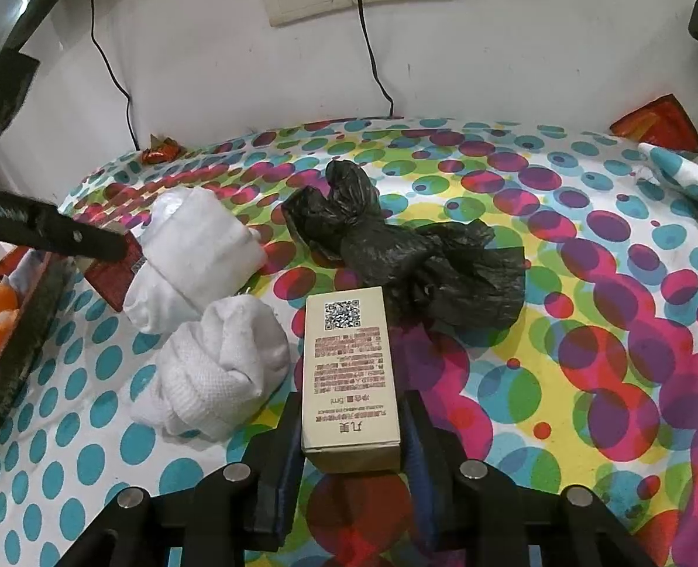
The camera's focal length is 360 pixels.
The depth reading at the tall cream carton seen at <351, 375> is 106 mm.
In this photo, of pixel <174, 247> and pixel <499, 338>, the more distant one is pixel <174, 247>.
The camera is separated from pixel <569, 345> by 125 mm.
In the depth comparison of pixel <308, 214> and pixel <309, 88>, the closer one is pixel <308, 214>.
